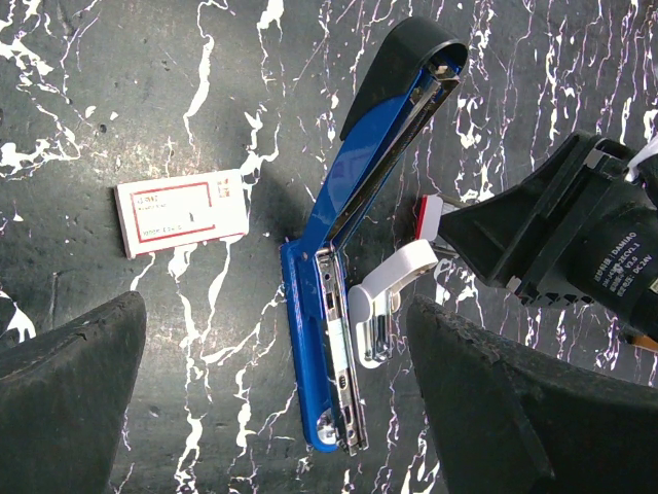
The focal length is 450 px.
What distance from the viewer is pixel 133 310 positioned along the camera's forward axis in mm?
131

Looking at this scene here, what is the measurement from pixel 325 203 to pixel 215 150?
7.3 cm

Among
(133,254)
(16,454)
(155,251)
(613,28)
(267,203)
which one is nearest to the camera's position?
(16,454)

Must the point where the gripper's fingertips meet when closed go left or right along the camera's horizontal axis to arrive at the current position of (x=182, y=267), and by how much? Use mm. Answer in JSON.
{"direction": "left", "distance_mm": 67}

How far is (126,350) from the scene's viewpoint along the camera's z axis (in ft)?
0.410

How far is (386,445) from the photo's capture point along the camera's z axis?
14.03 inches

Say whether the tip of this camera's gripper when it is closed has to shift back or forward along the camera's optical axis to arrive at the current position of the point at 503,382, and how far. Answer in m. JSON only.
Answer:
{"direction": "back", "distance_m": 0.060}

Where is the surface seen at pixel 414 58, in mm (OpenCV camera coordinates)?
(33, -73, 178)

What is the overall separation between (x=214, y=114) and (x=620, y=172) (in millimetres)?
216

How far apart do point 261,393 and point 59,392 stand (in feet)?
0.702

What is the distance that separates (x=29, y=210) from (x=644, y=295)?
30.4 cm

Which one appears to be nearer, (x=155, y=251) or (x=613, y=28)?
(x=155, y=251)

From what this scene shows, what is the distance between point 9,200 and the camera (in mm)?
200

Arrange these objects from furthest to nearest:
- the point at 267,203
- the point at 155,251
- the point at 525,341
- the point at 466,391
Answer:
the point at 525,341, the point at 267,203, the point at 155,251, the point at 466,391

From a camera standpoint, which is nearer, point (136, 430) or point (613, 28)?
point (136, 430)

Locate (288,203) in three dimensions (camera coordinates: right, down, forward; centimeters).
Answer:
(-2.7, -2.8, 28.8)

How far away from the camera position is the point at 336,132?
0.305 metres

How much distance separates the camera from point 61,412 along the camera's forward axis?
0.086 metres

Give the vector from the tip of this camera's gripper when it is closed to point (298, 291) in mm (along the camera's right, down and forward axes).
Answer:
(-2, 10, 138)

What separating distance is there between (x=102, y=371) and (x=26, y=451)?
0.034 meters

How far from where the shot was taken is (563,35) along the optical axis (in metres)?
0.440

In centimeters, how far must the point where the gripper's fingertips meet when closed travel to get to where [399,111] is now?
9.7

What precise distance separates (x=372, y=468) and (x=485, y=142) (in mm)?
282

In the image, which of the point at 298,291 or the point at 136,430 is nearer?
the point at 136,430

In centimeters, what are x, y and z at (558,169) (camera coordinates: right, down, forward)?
(12.7, -4.3, 26.2)

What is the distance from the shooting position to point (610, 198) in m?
0.244

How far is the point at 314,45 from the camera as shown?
289mm
